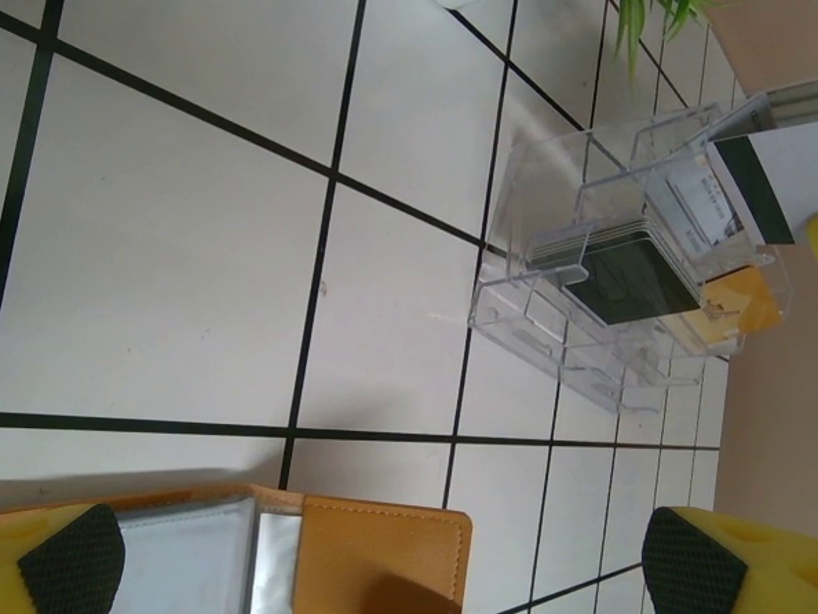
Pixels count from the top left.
Do I correct left or right to get aligned with the white card at (770, 171)?
1) left
2) right
2
How much more must the gripper move forward for its fingers to be level with the white card at (770, 171)?
1) 0.173 metres
2) 0.114 metres
3) 0.076 metres
1
Give the up/down error between the gripper's forward axis and the white card at (770, 171), measured in the wrist camera view.
1) down: 0.031 metres
2) up: 0.031 metres
2
